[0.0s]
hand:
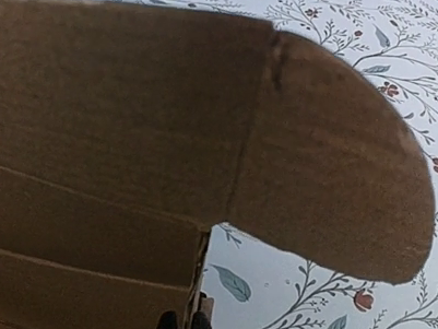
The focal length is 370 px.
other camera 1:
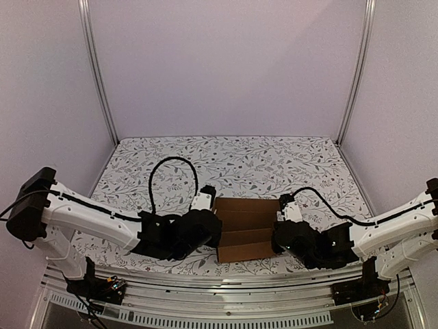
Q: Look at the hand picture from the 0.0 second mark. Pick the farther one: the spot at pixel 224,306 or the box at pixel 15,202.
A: spot at pixel 224,306
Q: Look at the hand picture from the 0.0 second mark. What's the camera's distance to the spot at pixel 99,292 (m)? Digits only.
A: 0.146
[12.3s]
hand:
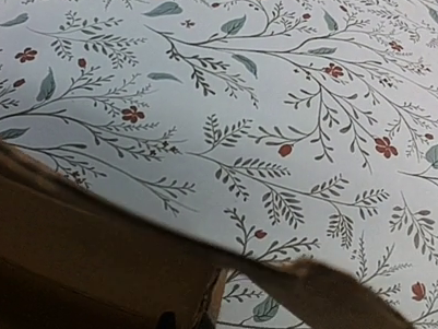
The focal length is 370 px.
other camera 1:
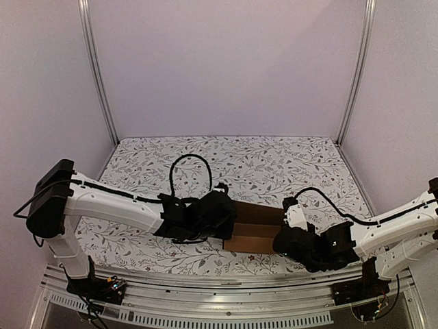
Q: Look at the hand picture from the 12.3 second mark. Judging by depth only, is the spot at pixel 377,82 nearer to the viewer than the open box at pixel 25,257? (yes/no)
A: no
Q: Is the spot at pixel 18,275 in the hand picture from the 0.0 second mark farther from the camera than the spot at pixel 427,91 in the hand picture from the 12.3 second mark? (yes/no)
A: no
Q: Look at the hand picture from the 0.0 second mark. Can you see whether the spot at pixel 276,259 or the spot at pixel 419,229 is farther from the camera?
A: spot at pixel 276,259
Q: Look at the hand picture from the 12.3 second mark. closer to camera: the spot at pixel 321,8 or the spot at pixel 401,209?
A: spot at pixel 401,209
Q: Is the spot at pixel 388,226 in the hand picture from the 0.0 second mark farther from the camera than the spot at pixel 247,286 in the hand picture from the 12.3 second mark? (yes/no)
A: no
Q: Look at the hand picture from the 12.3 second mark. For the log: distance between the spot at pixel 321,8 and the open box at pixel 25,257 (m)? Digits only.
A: 0.324
